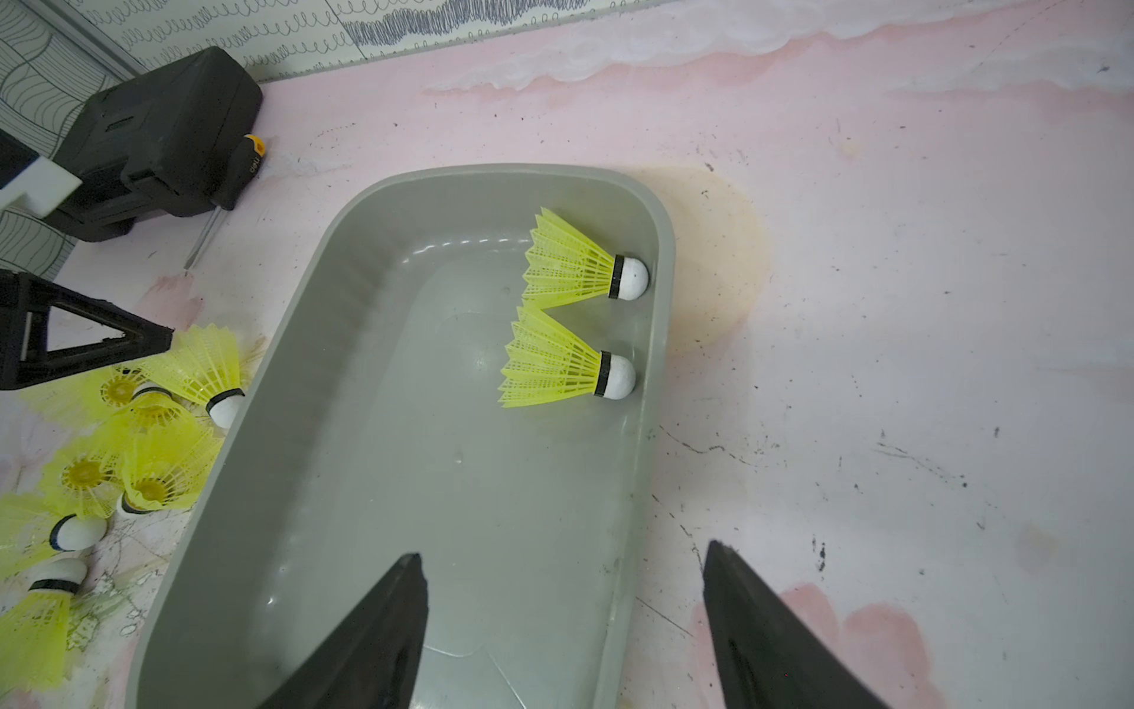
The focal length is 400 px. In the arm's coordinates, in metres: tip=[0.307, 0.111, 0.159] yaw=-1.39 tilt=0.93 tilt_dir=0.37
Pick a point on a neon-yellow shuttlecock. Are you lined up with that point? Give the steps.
Neon-yellow shuttlecock: at (195, 370)
Going straight down, the gripper lands at: (613, 563)
Offset right in the image ≈ -0.341 m
Offset up in the image ≈ 0.125 m
Image right, in the arm's axes = (cos(yaw), sin(yaw)) = (cos(-1.39), sin(-1.39)) = (0.180, -0.984)
Image up, in the arm's axes = (-sin(yaw), cos(yaw)) = (0.984, 0.180)
Move = offset right * image right + offset up * image up = -0.341 * (0.180, -0.984) + 0.125 * (0.984, 0.180) = (0.062, 0.358) m
Target = tip + move = (0.307, 0.111) + (0.062, 0.358) = (0.369, 0.469) m
Length of the move = sqrt(0.062^2 + 0.358^2) = 0.363 m
Lined up (within 0.02 m)? 0.363 >= 0.02, so no
